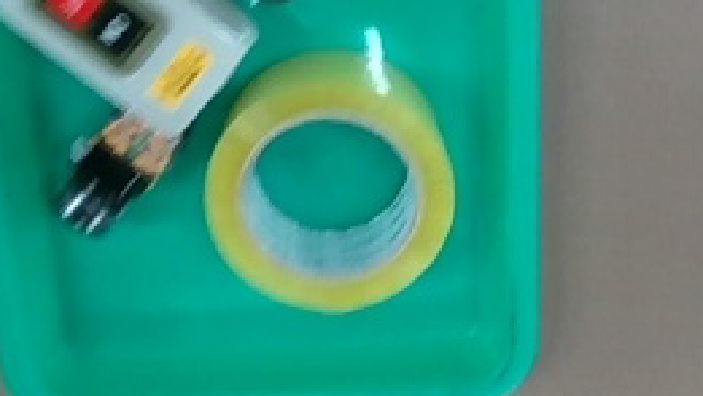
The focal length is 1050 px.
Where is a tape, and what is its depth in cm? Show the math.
Location: (327, 270)
Edges: (329, 55), (329, 311)
Span in the image = 311 − 55 = 256 px
Actual span ≈ 11.8 cm
Depth = focal length × actual span ÷ span in the image = 1050 × 11.8 ÷ 256 = 48.4 cm
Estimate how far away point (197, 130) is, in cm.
50.6
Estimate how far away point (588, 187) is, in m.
0.521
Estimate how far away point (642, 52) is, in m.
0.501
